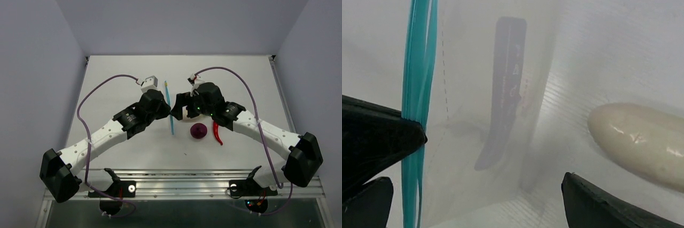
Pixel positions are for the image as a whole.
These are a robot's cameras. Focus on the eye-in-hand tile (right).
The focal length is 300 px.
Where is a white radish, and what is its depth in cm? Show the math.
Pixel: (659, 149)
Opposite edges: (651, 181), (667, 113)
Size in the image = √((667 - 651)² + (181 - 113)²) = 70 px
Physical size ≈ 5.7 cm
Distance from the camera = focal length × physical size / size in the image = 300 × 5.7 / 70 = 24.4 cm
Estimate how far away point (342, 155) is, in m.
0.131
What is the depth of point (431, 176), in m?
0.382
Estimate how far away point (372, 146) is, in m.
0.137
